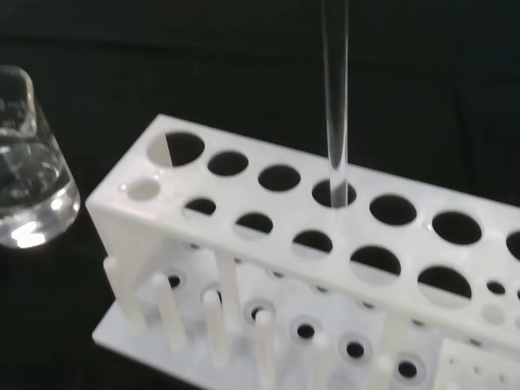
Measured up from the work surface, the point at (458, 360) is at 1.6 centimeters.
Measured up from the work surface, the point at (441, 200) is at 8.9 centimeters.
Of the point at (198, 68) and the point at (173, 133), the point at (173, 133) is higher.
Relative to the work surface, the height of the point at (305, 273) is 9.0 centimeters.
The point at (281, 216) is 8.9 centimeters above the work surface.
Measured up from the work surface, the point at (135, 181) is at 8.8 centimeters.
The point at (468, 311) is 8.9 centimeters above the work surface.
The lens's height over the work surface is 26.8 centimeters.
